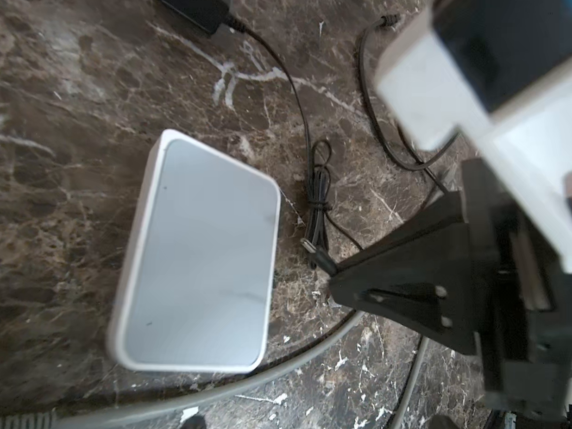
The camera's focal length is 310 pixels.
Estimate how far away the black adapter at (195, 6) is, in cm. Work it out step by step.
Actual span ≈ 3.6 cm
Opposite edges: (166, 6), (229, 6)
Span in the image = 229 - 166 = 63 px
Distance = focal length · actual span / span in the image = 310 · 3.6 / 63 = 17.7 cm
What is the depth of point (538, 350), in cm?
10.0
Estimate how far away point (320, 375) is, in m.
0.219
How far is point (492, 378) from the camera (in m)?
0.131
